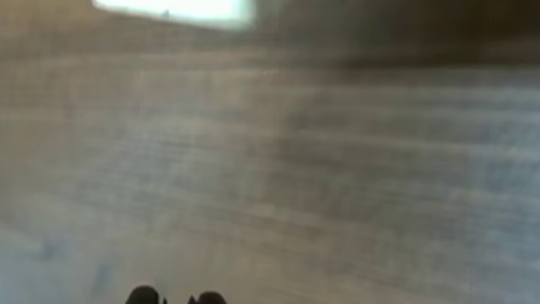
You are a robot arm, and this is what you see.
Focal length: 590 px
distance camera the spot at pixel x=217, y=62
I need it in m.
0.123 m

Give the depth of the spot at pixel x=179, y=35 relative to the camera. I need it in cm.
12.5 cm

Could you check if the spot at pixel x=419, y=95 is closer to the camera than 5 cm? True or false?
false

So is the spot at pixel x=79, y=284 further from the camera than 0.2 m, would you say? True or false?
true

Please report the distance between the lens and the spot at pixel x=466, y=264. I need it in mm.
119 mm

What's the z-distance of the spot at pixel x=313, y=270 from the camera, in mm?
146 mm

